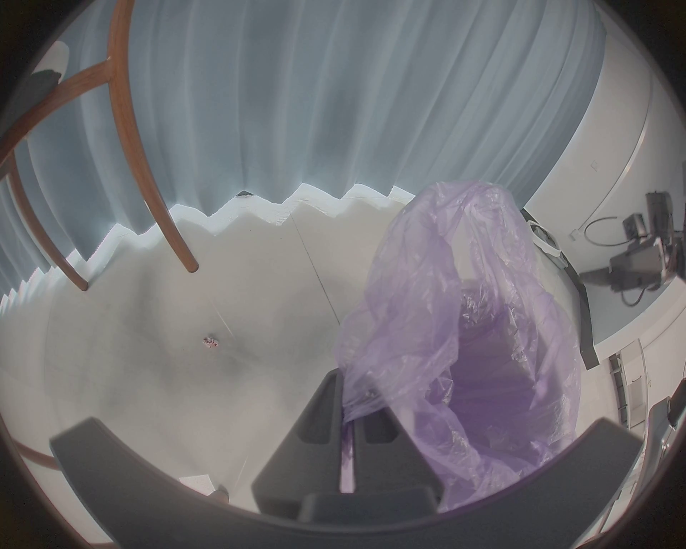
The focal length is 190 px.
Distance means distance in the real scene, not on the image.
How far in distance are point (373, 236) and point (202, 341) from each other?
0.499 meters

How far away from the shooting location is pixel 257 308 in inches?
13.24

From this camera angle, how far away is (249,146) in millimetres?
369

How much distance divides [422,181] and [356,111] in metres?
0.451

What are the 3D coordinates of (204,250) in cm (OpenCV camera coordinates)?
(-33.1, -6.0, 38.0)

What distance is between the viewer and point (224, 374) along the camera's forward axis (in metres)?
0.252

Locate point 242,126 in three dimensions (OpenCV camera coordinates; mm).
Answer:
(-239, -354, 332)

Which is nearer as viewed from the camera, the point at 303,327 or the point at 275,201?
the point at 303,327

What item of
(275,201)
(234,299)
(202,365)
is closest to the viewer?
(202,365)

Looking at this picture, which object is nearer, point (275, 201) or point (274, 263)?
point (274, 263)

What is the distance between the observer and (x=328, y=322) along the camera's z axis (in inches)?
14.01

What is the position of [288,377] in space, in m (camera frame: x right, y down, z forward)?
(-0.091, 0.170, 0.279)

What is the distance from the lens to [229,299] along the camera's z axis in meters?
0.330

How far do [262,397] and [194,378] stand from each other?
12.0 cm

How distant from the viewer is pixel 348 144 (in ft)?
1.407

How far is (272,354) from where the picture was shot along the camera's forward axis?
294 mm

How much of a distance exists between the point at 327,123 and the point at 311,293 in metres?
0.444

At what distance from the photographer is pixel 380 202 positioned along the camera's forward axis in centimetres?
68.7

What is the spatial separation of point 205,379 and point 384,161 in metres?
0.758

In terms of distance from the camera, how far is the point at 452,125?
0.490 metres

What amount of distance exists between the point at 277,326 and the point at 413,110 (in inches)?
26.95

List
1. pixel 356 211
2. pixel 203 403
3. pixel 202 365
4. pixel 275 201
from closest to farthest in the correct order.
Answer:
pixel 203 403 → pixel 202 365 → pixel 275 201 → pixel 356 211
